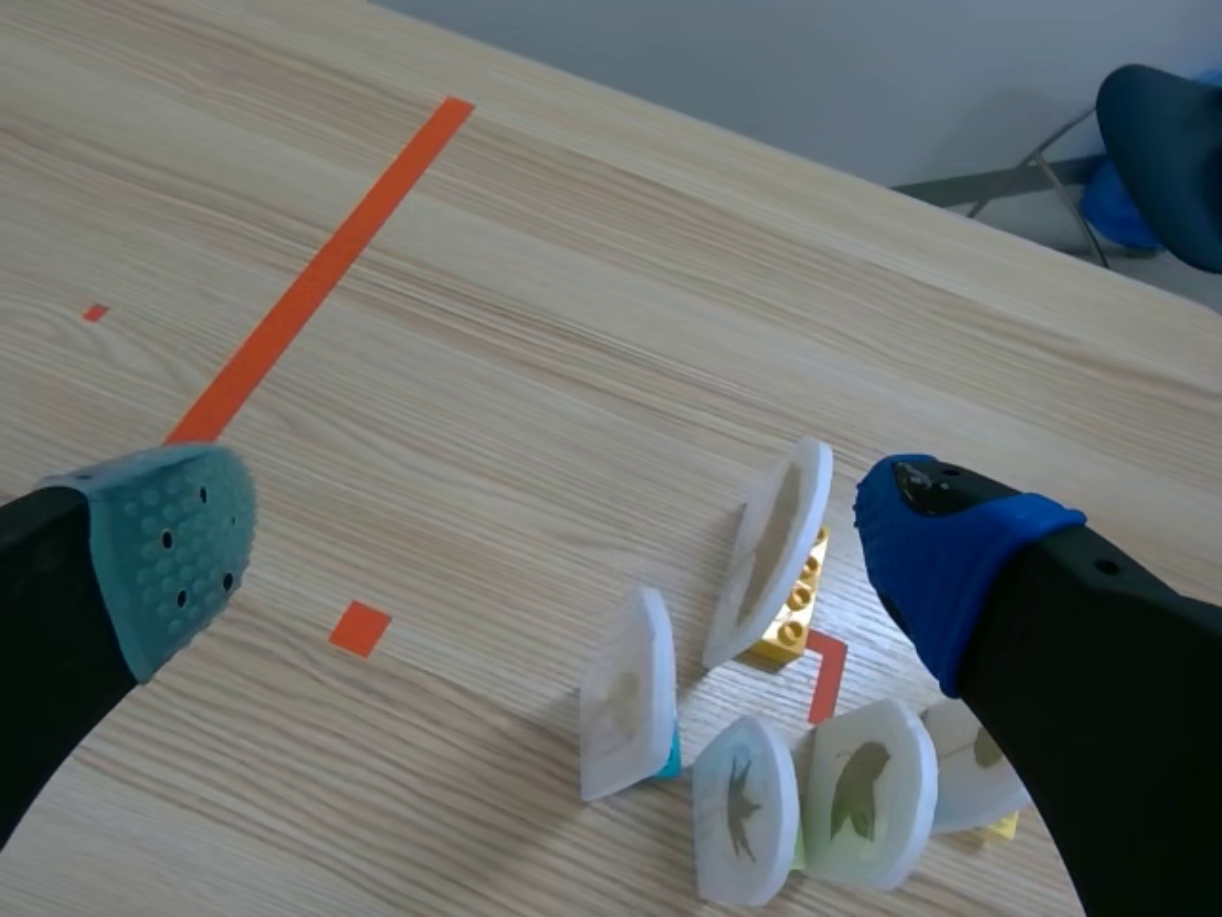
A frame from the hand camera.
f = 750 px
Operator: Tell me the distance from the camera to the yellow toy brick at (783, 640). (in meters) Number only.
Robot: 0.326
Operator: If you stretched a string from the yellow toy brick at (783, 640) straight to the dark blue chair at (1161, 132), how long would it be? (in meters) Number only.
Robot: 1.233
